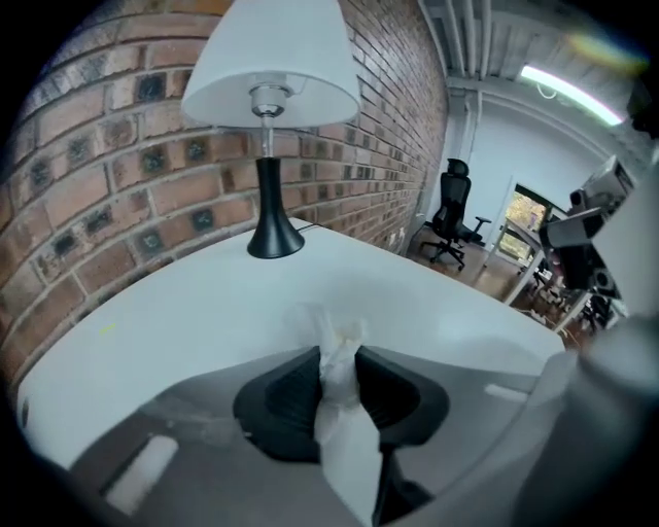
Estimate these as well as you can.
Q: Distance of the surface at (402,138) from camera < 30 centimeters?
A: No.
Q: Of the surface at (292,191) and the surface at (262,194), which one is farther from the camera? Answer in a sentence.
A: Comparing the surface at (292,191) and the surface at (262,194), the more distant object is the surface at (292,191).
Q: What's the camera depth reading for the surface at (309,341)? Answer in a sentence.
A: The distance from the camera to the surface at (309,341) is 12.2 centimeters.
